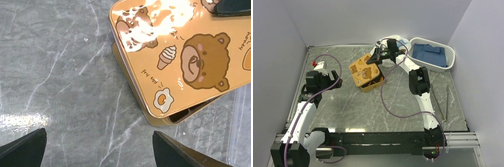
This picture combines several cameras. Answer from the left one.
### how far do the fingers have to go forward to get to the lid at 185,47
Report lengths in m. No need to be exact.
Looks like 0.16 meters.

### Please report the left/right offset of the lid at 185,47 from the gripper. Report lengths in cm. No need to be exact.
It's 12 centimeters right.

